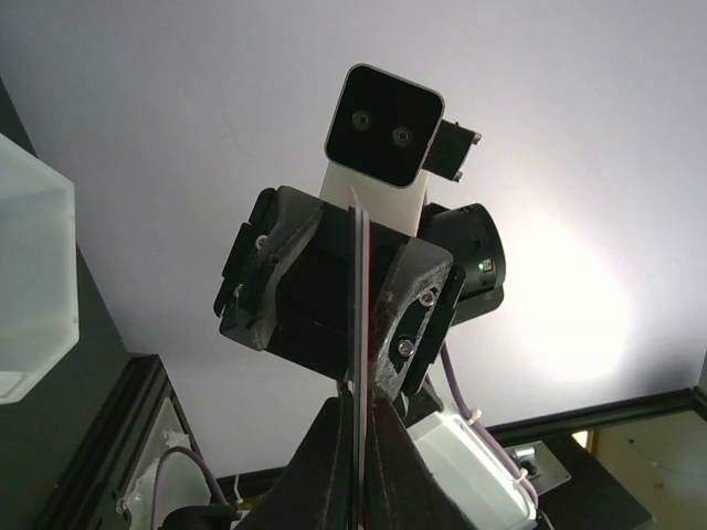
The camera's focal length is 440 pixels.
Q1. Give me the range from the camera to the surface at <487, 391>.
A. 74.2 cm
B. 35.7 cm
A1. A. 74.2 cm

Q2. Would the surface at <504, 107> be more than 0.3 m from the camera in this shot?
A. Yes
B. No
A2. A. Yes

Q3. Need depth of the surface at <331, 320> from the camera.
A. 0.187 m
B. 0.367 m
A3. A. 0.187 m

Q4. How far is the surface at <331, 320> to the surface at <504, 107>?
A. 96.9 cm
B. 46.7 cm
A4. B. 46.7 cm

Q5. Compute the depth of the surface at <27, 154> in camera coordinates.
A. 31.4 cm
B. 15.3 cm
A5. A. 31.4 cm

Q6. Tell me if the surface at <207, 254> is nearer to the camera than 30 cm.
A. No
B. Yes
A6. A. No

